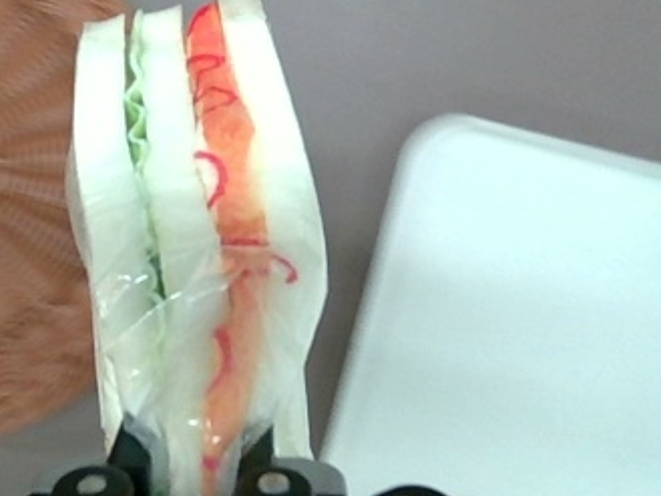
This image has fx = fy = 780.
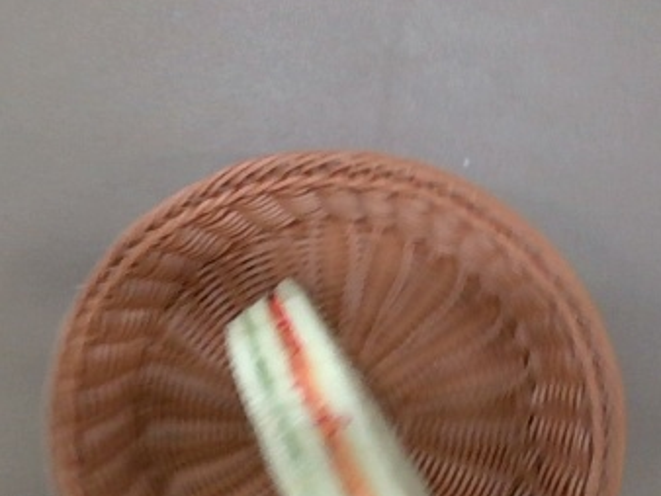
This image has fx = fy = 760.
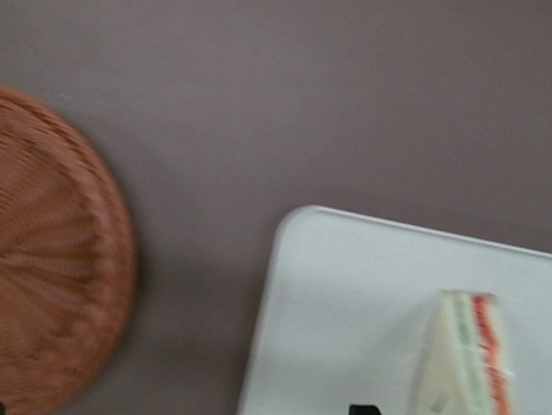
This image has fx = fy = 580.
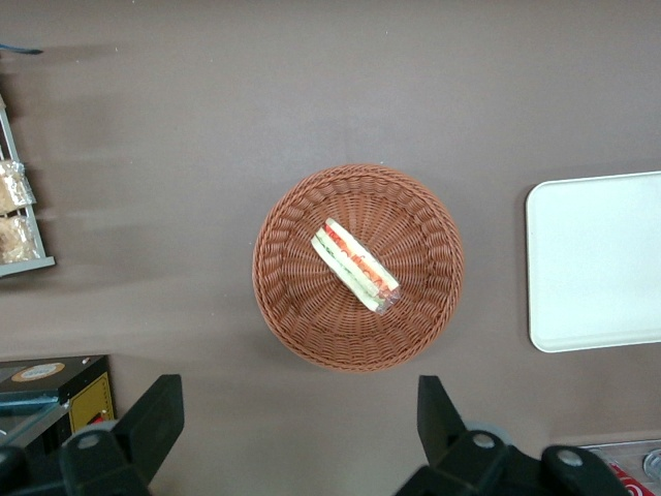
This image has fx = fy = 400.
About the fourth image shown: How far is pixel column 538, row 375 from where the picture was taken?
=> 0.636 m
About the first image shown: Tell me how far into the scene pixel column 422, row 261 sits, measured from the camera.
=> 0.464 m
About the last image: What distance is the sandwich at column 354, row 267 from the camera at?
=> 0.516 m
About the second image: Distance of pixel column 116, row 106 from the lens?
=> 0.421 m
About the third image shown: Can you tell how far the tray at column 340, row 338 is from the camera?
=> 0.533 m
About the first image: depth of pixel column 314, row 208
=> 0.160 m
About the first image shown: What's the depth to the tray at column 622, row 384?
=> 0.490 m
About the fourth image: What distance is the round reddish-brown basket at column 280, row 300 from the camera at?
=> 0.587 m
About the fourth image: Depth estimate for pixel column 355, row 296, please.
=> 0.602 m
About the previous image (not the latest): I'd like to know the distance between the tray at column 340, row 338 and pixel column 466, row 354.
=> 0.113 m
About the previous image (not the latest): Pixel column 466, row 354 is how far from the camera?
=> 0.534 m
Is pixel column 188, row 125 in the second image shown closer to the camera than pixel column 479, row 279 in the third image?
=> yes
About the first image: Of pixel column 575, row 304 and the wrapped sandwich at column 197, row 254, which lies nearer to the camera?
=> the wrapped sandwich at column 197, row 254
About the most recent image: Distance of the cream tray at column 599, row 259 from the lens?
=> 0.613 m
